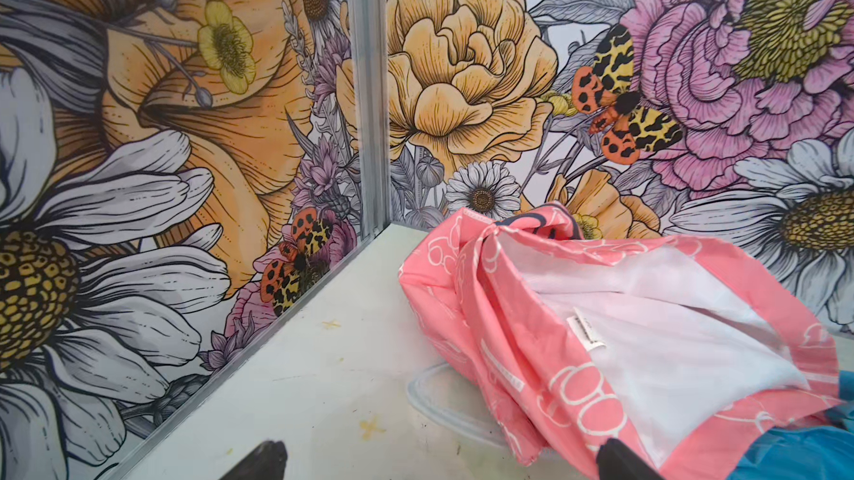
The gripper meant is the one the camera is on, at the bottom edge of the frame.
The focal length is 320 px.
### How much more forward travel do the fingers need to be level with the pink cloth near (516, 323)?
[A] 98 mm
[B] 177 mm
[A]

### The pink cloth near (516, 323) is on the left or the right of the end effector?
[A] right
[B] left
[A]

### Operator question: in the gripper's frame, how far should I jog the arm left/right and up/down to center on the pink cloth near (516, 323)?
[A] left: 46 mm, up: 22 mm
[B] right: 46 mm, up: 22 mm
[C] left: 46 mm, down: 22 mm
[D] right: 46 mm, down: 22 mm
[D]

